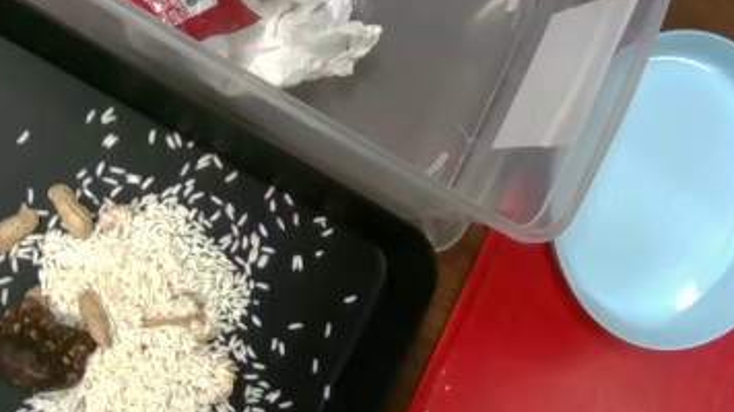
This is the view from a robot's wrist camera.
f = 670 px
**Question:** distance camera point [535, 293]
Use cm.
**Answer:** The camera is 38 centimeters from point [535, 293].

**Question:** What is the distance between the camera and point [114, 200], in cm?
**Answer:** About 30 centimeters.

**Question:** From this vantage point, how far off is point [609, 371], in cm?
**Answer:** Its depth is about 39 centimeters.

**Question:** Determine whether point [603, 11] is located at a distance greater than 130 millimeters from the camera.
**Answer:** yes

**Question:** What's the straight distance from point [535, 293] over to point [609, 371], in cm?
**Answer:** I get 7 centimeters.

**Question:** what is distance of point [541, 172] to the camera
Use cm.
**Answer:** 29 centimeters.

